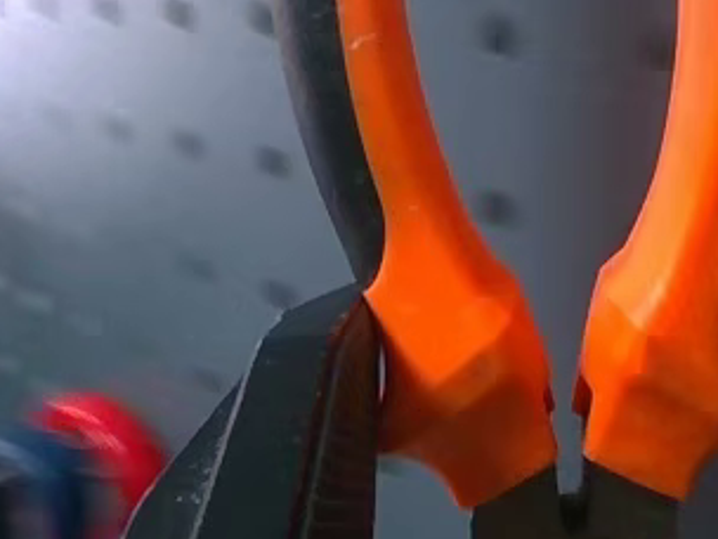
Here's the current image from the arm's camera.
If I'm looking through this camera, how far away is the spot at pixel column 662, row 332, in cm? Leave out the unit. -> 8.4
Report the depth value at the spot at pixel column 41, row 46. Answer in cm. Leave out the unit. -> 21.7
Tell me how far it is between the spot at pixel column 525, row 400 and the spot at pixel column 41, row 46. Answer in cm. Leave out the unit. -> 16.6
Which is further off, the spot at pixel column 371, row 315 or the spot at pixel column 532, row 124? -> spot at pixel column 532, row 124
What distance separates the spot at pixel column 525, row 400 from the camera, in cm? Leave out the unit. -> 8.9
How much is the distance from the spot at pixel column 532, row 124 to the spot at pixel column 371, row 315, in cm? Leave out the unit. -> 5.1
